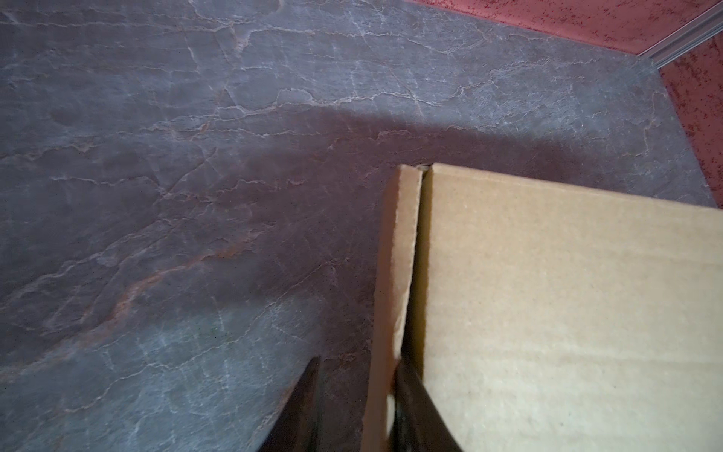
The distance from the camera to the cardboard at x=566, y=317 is 4.4 inches.
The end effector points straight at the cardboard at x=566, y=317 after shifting 3.6 inches to the right and 0.1 inches up.
